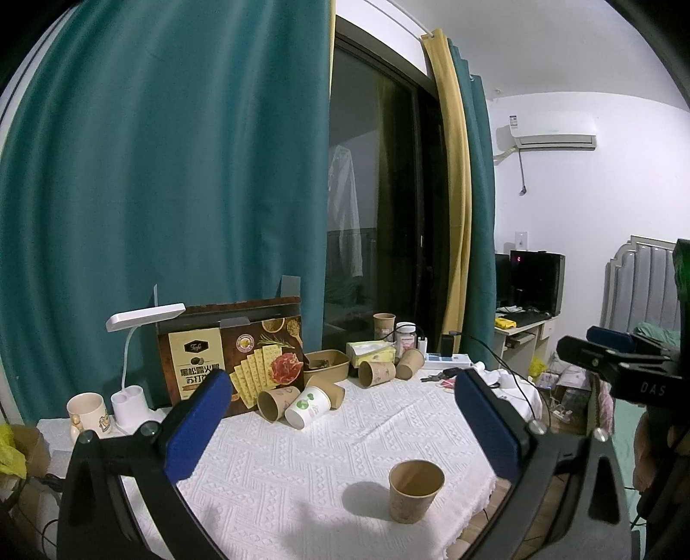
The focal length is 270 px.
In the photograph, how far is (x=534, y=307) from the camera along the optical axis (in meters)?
1.574

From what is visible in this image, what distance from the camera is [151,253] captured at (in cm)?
47.1

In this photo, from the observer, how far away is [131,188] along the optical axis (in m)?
0.407

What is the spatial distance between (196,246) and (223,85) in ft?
1.426

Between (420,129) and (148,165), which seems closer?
(148,165)

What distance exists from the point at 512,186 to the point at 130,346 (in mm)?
2656

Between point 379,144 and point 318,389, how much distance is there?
3.929ft

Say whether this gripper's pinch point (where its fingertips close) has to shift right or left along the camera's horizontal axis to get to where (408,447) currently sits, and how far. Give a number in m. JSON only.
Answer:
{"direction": "right", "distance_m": 0.130}

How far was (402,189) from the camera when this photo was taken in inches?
53.49

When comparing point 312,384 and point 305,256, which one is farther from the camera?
point 305,256

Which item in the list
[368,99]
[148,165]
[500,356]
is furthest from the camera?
[500,356]

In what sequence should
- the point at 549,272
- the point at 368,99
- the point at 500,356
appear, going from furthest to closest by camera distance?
1. the point at 549,272
2. the point at 500,356
3. the point at 368,99

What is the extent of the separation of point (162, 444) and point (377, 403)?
0.612 m

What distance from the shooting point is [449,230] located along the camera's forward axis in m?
1.177

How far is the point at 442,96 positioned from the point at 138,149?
4.611 feet

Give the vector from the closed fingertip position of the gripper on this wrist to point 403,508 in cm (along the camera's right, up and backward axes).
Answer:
(8.1, -24.5, -12.2)

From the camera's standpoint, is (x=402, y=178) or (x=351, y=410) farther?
(x=402, y=178)

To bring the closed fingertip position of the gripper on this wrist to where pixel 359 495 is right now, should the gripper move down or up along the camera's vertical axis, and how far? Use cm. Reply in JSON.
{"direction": "down", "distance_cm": 28.2}

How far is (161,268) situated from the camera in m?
0.494

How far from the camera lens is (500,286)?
163.1cm

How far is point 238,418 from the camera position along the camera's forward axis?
0.523m

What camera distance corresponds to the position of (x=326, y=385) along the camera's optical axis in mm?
586

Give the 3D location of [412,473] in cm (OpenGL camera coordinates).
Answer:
(10.2, -25.9, -30.7)

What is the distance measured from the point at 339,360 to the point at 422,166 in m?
1.117

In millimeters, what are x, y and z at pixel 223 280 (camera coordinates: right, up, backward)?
(-294, 32, -614)

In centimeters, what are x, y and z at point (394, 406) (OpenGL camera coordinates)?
(12.8, -27.3, -58.8)

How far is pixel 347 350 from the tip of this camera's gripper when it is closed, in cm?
67.5
